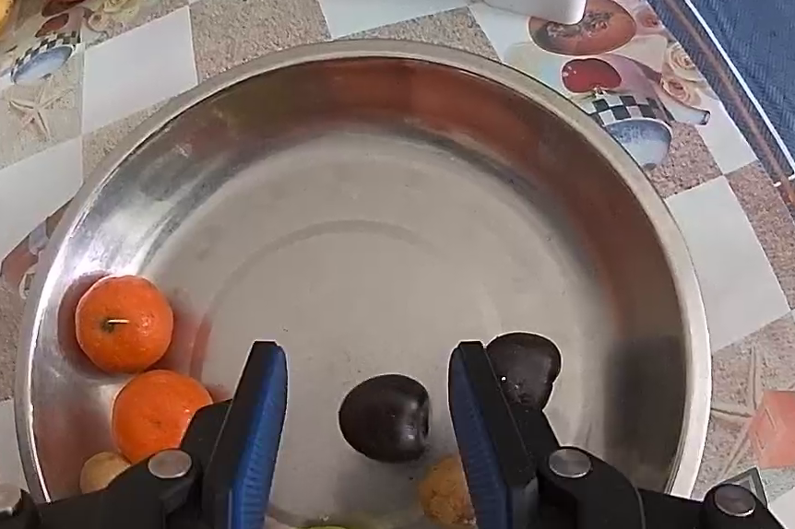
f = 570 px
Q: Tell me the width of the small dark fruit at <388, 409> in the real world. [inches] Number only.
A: 1.1
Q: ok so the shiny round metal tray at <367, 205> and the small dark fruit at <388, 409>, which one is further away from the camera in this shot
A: shiny round metal tray
